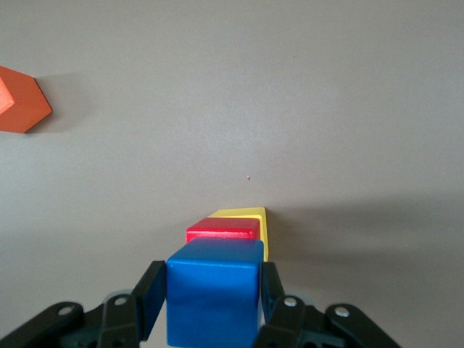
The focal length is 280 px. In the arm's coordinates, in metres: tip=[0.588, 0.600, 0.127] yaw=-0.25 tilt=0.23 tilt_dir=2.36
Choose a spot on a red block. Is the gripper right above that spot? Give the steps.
Red block: at (210, 228)
Where the gripper would land: (215, 277)
Error right in the image ≈ -0.012 m
Error up in the image ≈ 0.022 m
Image right, in the arm's axes = (cos(yaw), sin(yaw)) = (cos(-0.25), sin(-0.25)) = (0.969, -0.247)
Image up, in the arm's axes = (-sin(yaw), cos(yaw)) = (0.247, 0.969)
Move = error right × image right + error up × image up = -0.012 × (0.969, -0.247) + 0.022 × (0.247, 0.969) = (-0.006, 0.024) m
Goal = tip + move = (0.588, 0.600) + (-0.006, 0.024) = (0.582, 0.624) m
Length of the move = √((-0.006)² + 0.024²) = 0.025 m
Lined up (within 0.02 m)? 0.025 ≥ 0.02, so no
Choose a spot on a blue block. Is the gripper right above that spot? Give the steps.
Blue block: at (213, 273)
Where the gripper would land: (215, 277)
Error right in the image ≈ 0.004 m
Error up in the image ≈ 0.008 m
Image right, in the arm's axes = (cos(yaw), sin(yaw)) = (cos(-0.25), sin(-0.25)) = (0.969, -0.247)
Image up, in the arm's axes = (-sin(yaw), cos(yaw)) = (0.247, 0.969)
Move = error right × image right + error up × image up = 0.004 × (0.969, -0.247) + 0.008 × (0.247, 0.969) = (0.006, 0.007) m
Goal = tip + move = (0.588, 0.600) + (0.006, 0.007) = (0.594, 0.607) m
Length of the move = √(0.006² + 0.007²) = 0.009 m
Lined up (within 0.02 m)? 0.009 < 0.02, so yes
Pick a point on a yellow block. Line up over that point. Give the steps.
Yellow block: at (255, 213)
Where the gripper would land: (215, 277)
Error right in the image ≈ 0.012 m
Error up in the image ≈ 0.024 m
Image right, in the arm's axes = (cos(yaw), sin(yaw)) = (cos(-0.25), sin(-0.25)) = (0.969, -0.247)
Image up, in the arm's axes = (-sin(yaw), cos(yaw)) = (0.247, 0.969)
Move = error right × image right + error up × image up = 0.012 × (0.969, -0.247) + 0.024 × (0.247, 0.969) = (0.018, 0.020) m
Goal = tip + move = (0.588, 0.600) + (0.018, 0.020) = (0.606, 0.620) m
Length of the move = √(0.018² + 0.020²) = 0.027 m
Lined up before the move (within 0.02 m)? 0.027 ≥ 0.02, so no
